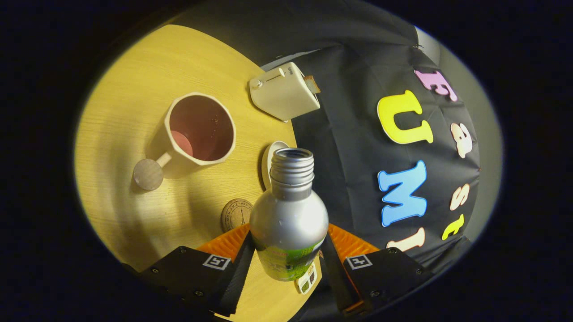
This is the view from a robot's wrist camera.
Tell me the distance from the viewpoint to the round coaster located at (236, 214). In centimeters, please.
25.6
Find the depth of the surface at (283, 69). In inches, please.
13.4
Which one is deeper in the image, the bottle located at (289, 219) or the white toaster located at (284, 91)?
white toaster
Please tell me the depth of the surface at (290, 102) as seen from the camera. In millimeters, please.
419
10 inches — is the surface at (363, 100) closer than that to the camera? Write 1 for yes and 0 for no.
0
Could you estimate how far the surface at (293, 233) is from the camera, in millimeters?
88
